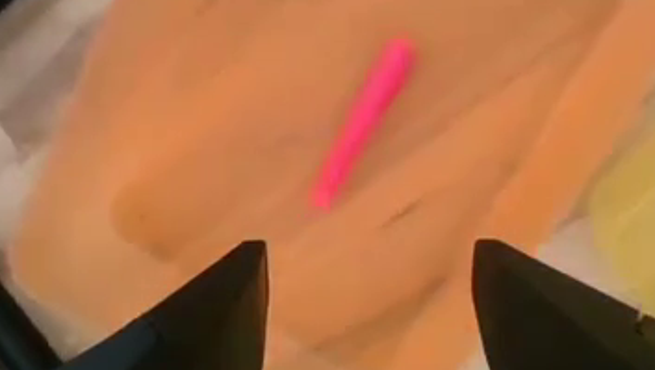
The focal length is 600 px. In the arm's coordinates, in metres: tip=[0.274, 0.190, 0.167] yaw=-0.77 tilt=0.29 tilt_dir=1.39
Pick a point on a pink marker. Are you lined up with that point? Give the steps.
Pink marker: pixel (360, 121)
Where the gripper would land: (406, 167)
Error right in the image ≈ -0.020 m
Error up in the image ≈ 0.022 m
Image right, in the arm's axes = (cos(yaw), sin(yaw)) = (cos(-0.77), sin(-0.77)) = (0.718, -0.696)
Image up, in the arm's axes = (-sin(yaw), cos(yaw)) = (0.696, 0.718)
Move = error right × image right + error up × image up = -0.020 × (0.718, -0.696) + 0.022 × (0.696, 0.718) = (0.001, 0.030) m
Target = tip + move = (0.274, 0.190) + (0.001, 0.030) = (0.275, 0.220) m
Distance to move = √(0.001² + 0.030²) = 0.030 m
Lined up (within 0.02 m)? 0.030 ≥ 0.02, so no
